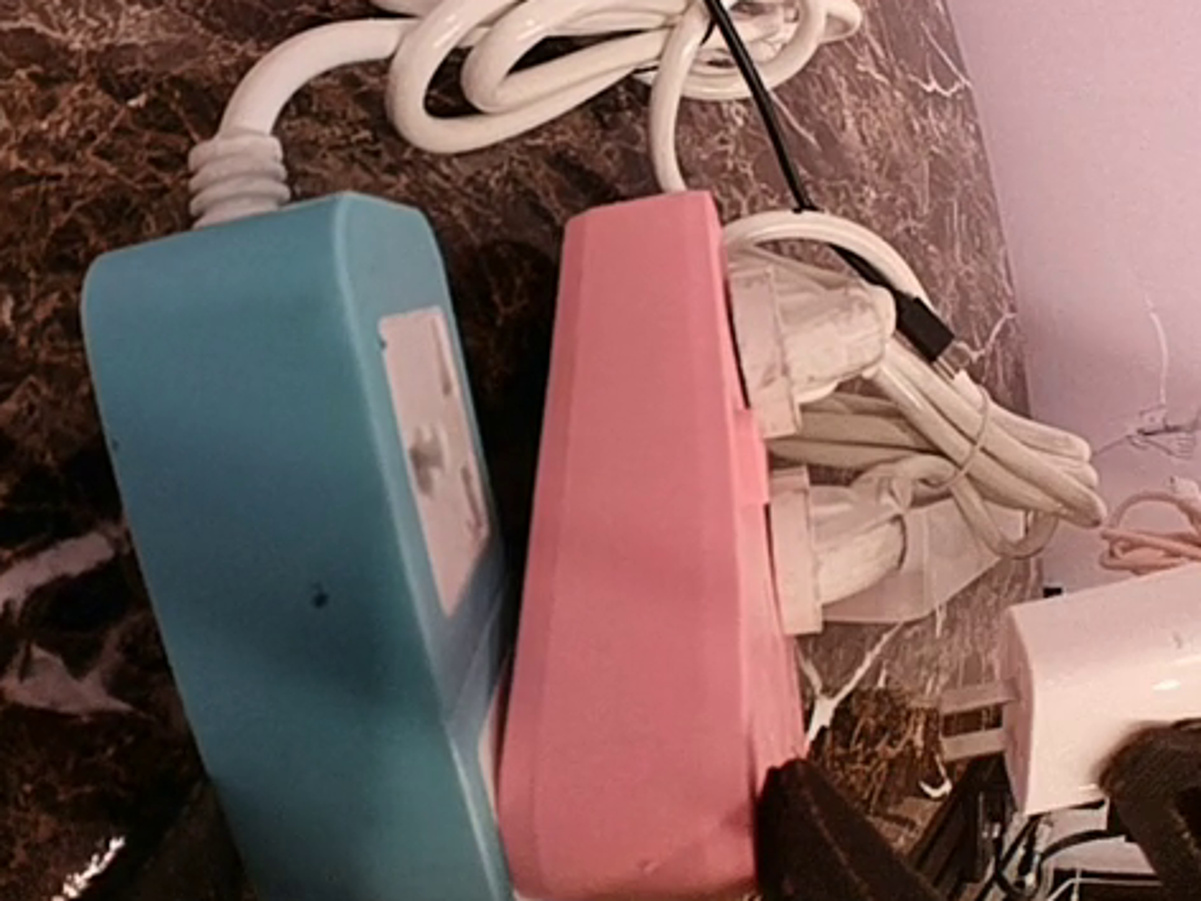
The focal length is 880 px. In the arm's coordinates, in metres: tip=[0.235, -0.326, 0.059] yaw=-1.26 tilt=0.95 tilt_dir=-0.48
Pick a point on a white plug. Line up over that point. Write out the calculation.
White plug: at (1110, 660)
Spot straight below the gripper: (508, 820)
Error right in the picture ≈ 0.092 m
Error up in the picture ≈ 0.005 m
Picture right, in the arm's axes = (cos(yaw), sin(yaw)) = (cos(-1.26), sin(-1.26)) = (0.306, -0.952)
Picture up, in the arm's axes = (-sin(yaw), cos(yaw)) = (0.952, 0.306)
Move = error right × picture right + error up × picture up = 0.092 × (0.306, -0.952) + 0.005 × (0.952, 0.306) = (0.033, -0.086) m
New position = tip + move = (0.235, -0.326) + (0.033, -0.086) = (0.268, -0.412) m
Length of the move = √(0.033² + (-0.086)²) = 0.092 m
Lined up before moving (within 0.02 m)? 0.092 ≥ 0.02, so no
